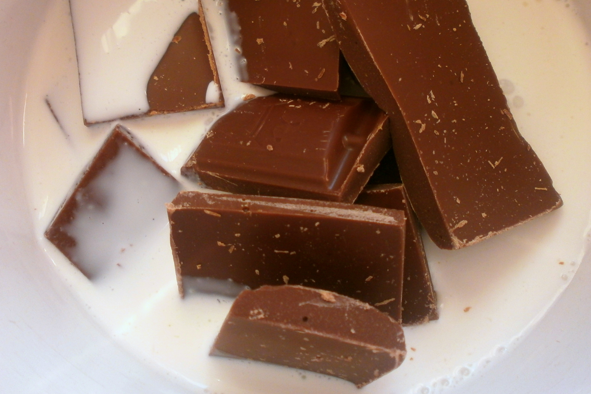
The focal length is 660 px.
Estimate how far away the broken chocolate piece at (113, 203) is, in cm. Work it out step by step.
Opposite edges: (153, 160), (63, 253)
True size ~ 3.2 cm
Size in pixels = sqrt((153 - 63)**2 + (253 - 160)**2) = 129 px
Distance from the camera = focal length * true size / size in pixels = 660 * 3.2 / 129 = 16.4 cm
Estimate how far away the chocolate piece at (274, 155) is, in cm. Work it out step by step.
Opposite edges: (203, 137), (386, 152)
True size ~ 4.6 cm
Size in pixels = sqrt((386 - 203)**2 + (152 - 137)**2) = 184 px
Distance from the camera = focal length * true size / size in pixels = 660 * 4.6 / 184 = 16.5 cm
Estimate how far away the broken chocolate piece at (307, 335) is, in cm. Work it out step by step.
Opposite edges: (228, 314), (405, 352)
True size ~ 4.1 cm
Size in pixels = sqrt((405 - 228)**2 + (352 - 314)**2) = 181 px
Distance from the camera = focal length * true size / size in pixels = 660 * 4.1 / 181 = 15.0 cm
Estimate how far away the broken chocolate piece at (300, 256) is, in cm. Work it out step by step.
Opposite edges: (170, 238), (403, 266)
True size ~ 5.3 cm
Size in pixels = sqrt((403 - 170)**2 + (266 - 238)**2) = 235 px
Distance from the camera = focal length * true size / size in pixels = 660 * 5.3 / 235 = 14.9 cm
